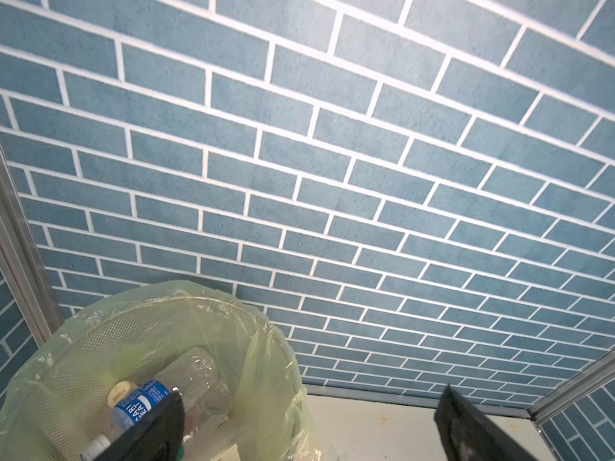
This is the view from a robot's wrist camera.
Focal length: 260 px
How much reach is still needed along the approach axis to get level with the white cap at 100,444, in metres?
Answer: 0.12 metres.
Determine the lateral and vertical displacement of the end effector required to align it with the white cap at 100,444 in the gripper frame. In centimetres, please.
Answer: 24 centimetres to the left, 24 centimetres down.
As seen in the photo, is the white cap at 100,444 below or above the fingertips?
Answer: Below.
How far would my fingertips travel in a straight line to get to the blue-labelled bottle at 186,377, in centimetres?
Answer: 36 centimetres.
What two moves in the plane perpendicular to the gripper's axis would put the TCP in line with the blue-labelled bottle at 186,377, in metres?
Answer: 0.18 metres to the left, 0.23 metres down.
